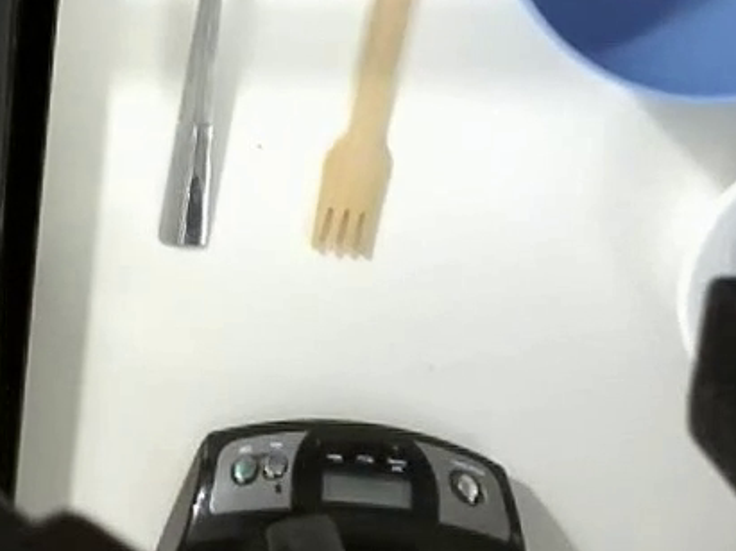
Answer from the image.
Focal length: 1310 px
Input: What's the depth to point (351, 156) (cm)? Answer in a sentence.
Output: That's 55.6 centimetres.
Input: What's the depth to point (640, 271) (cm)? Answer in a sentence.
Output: That's 59.8 centimetres.
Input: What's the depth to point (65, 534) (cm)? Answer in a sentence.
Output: That's 9.6 centimetres.
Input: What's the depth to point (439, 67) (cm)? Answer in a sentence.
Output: That's 54.7 centimetres.
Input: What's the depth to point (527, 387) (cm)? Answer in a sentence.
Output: That's 61.1 centimetres.
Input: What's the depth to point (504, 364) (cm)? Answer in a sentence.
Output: That's 60.4 centimetres.
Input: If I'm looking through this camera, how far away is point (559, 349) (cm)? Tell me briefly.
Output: Roughly 60.6 centimetres from the viewpoint.
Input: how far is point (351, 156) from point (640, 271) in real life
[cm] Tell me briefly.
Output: Looks like 13.5 centimetres.
